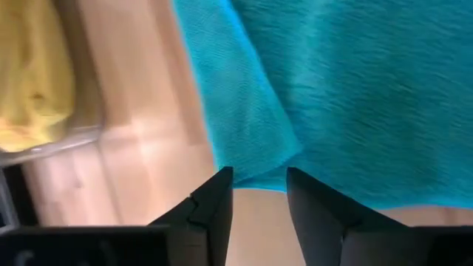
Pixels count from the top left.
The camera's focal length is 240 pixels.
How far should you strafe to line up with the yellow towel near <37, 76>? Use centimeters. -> 13.6 cm left
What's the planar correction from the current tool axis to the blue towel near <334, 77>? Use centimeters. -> 3.2 cm right, 4.3 cm up
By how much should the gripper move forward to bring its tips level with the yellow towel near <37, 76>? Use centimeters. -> 5.5 cm
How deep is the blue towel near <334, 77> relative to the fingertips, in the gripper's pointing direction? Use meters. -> 0.010 m
